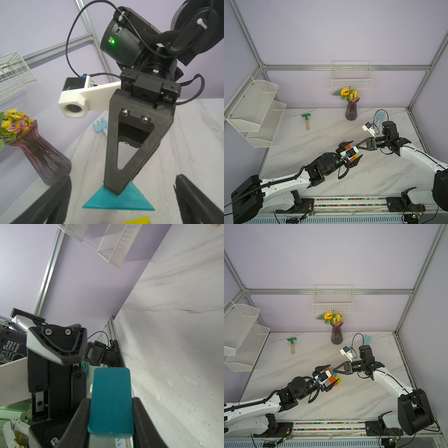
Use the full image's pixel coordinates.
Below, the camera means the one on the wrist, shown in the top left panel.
Measured sideways from the fingers, the position of the teal triangle at x=123, y=201 is 0.1 cm left.
Aiming the end effector at the teal triangle at x=123, y=201 requires, in the camera image, a move down.
